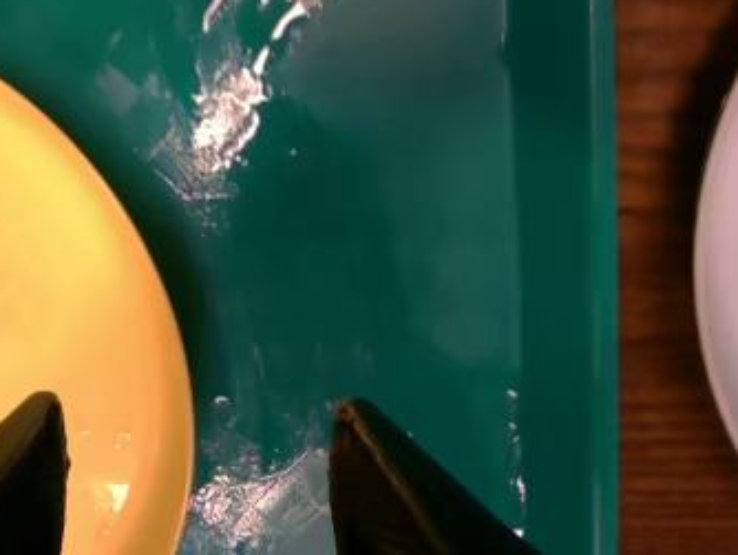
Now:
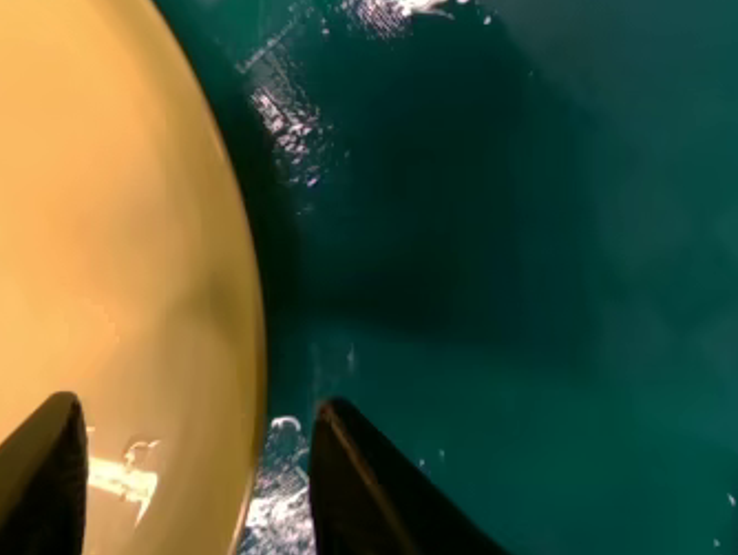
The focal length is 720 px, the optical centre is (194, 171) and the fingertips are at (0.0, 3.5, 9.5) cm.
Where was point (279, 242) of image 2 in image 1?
[193, 278]
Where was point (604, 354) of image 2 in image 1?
[416, 317]
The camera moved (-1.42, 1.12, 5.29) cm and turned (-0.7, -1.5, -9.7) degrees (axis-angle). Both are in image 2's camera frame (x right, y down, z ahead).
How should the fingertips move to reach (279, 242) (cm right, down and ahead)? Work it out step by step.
Same point in image 1: (193, 278)
Lens distortion: small
Corrected for the turn = (193, 278) rotated by (0.7, 1.5, 9.7) degrees = (195, 269)
Disparity in x = 195 - 279 = -84 px
Pixels from centre = 195 - 194 = 1 px
Depth = (focal length * move right - pixels from centre * move ahead) / disparity = (720 * (-1.42) - 1 * 5.29) / (-84) = (-1022.4 - 5.29) / (-84) = -1027.69 / (-84) = 12.2 cm
Right of the camera = (x - centre x) * depth / focal length = (279 - 194) * 12.2 / 720 = 1.4 cm
Down from the camera = (y - centre y) * depth / focal length = (242 - 171) * 12.2 / 720 = 1.2 cm
Offset = (right, down, depth) - fingertips = (1.4, 1.2, 12.2) - (0.0, 3.5, 9.5) = (1.4, -2.3, 2.7) cm
Would closing now pinch that exact spot? no
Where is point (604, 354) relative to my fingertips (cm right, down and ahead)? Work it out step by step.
Same point in image 1: (416, 317)
Lens distortion: small
Corrected for the turn = (416, 317) rotated by (0.7, 1.5, 9.7) degrees = (409, 346)
Disparity in x = 409 - 604 = -195 px
Pixels from centre = 409 - 194 = 215 px
Depth = (focal length * move right - pixels from centre * move ahead) / disparity = (720 * (-1.42) - 215 * 5.29) / (-195) = (-1022.4 - 1137.35) / (-195) = -2159.75 / (-195) = 11.1 cm
Right of the camera = (x - centre x) * depth / focal length = (604 - 194) * 11.1 / 720 = 6.3 cm
Down from the camera = (y - centre y) * depth / focal length = (354 - 171) * 11.1 / 720 = 2.8 cm
Offset = (right, down, depth) - fingertips = (6.3, 2.8, 11.1) - (0.0, 3.5, 9.5) = (6.3, -0.7, 1.6) cm
Would closing now pinch that exact spot? no
